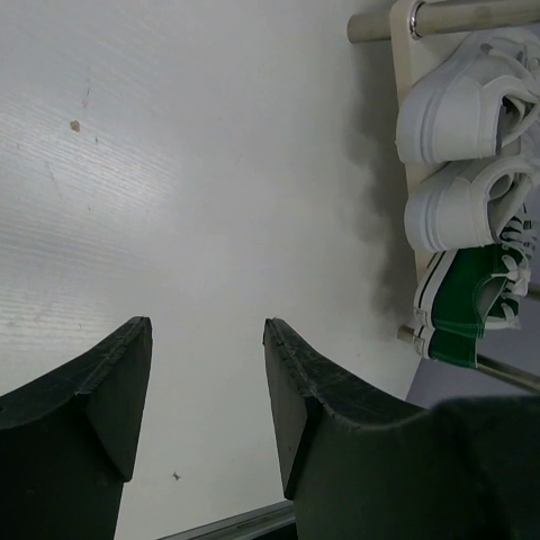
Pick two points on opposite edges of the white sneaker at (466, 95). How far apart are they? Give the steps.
Real span ~ 9.3 cm
Edges: (440, 66), (509, 142)
Span in pixels = sqrt((509 - 440)**2 + (142 - 66)**2) = 103 px
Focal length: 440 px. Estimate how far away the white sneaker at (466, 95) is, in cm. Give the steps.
Depth = focal length * real span / span in pixels = 440 * 9.3 / 103 = 39.7 cm
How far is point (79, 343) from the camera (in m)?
0.32
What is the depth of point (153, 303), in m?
0.35
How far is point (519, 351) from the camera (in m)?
0.74
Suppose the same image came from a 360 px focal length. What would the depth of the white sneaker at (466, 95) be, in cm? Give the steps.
Depth = focal length * real span / span in pixels = 360 * 9.3 / 103 = 32.5 cm
